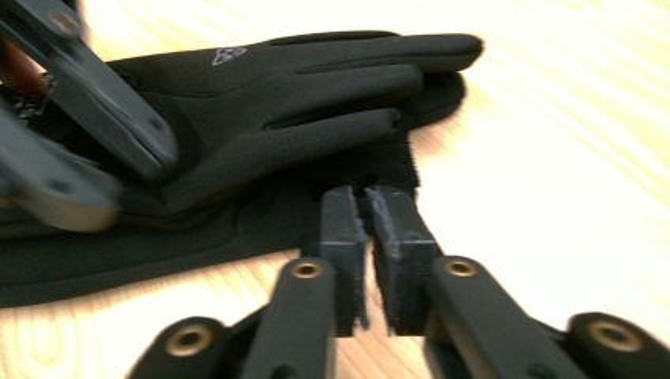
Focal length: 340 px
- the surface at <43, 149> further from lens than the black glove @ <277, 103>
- No.
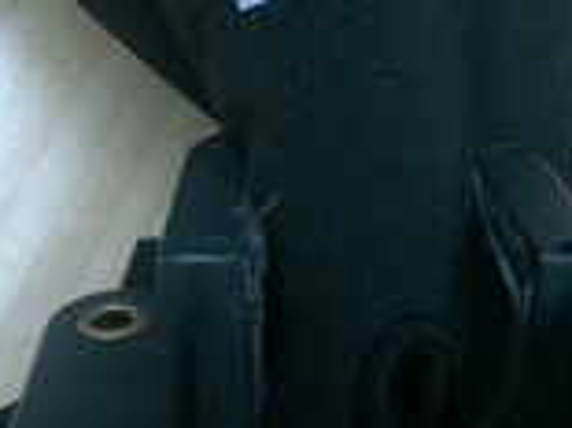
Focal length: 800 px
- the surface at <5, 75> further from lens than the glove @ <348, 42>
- Yes.
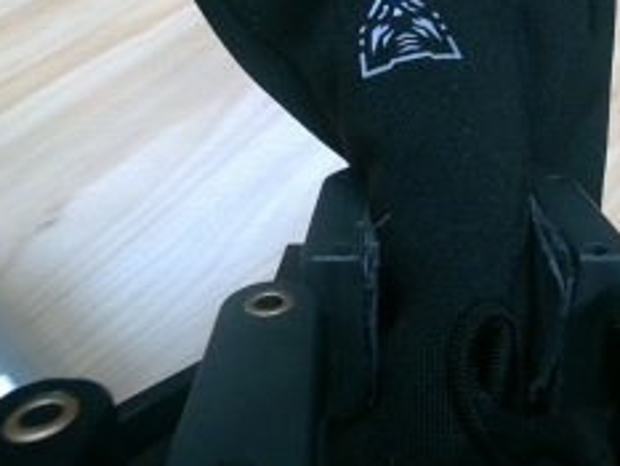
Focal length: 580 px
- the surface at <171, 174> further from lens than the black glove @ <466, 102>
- Yes.
